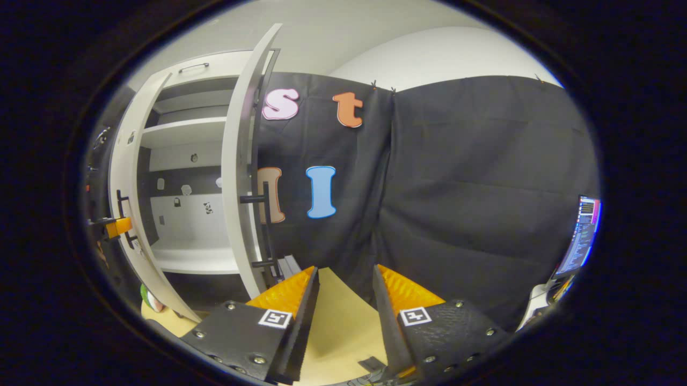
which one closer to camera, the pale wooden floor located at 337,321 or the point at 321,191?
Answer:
the pale wooden floor located at 337,321
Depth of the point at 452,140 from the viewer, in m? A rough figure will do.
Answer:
roughly 0.72 m
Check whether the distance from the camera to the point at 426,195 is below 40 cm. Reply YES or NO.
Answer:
NO
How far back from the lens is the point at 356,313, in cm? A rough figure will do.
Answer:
roughly 57 cm
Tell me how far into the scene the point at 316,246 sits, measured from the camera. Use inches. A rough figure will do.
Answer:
roughly 40 in
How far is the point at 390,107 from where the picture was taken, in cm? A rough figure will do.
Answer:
roughly 105 cm
